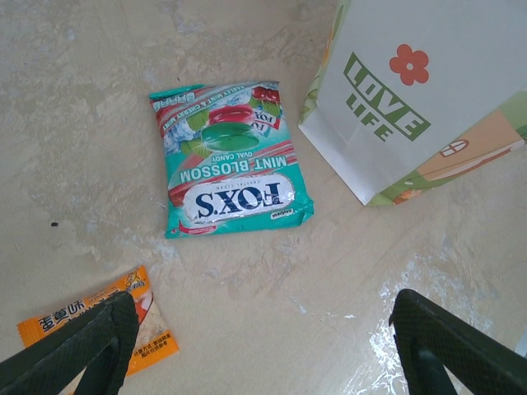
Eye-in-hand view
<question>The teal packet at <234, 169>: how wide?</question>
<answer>About 11.8 centimetres.</answer>
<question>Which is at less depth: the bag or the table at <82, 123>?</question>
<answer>The bag.</answer>
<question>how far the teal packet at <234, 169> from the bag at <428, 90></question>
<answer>About 15.8 centimetres.</answer>
